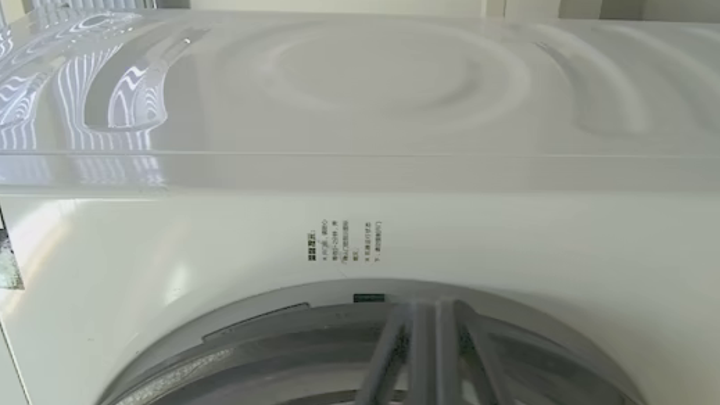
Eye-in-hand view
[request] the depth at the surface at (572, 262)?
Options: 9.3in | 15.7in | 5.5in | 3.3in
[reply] 15.7in
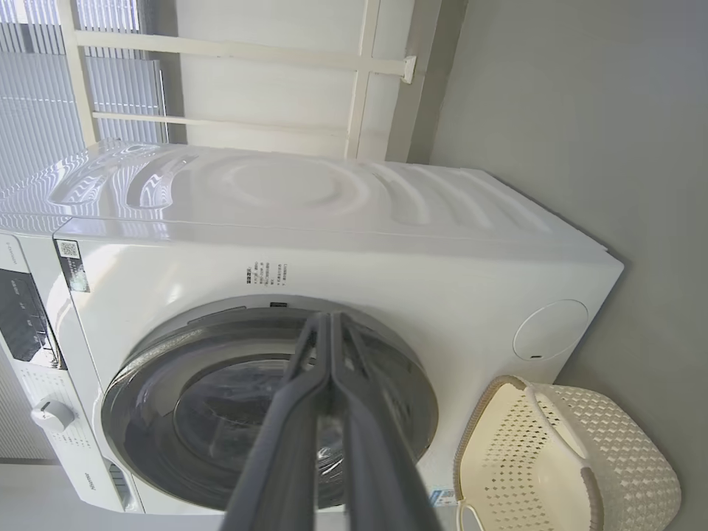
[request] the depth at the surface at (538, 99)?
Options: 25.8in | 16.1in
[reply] 25.8in
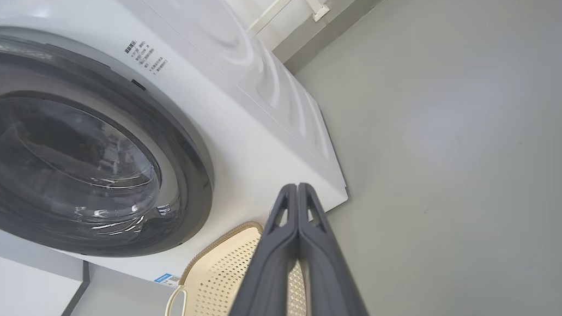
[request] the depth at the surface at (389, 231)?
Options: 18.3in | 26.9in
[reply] 18.3in
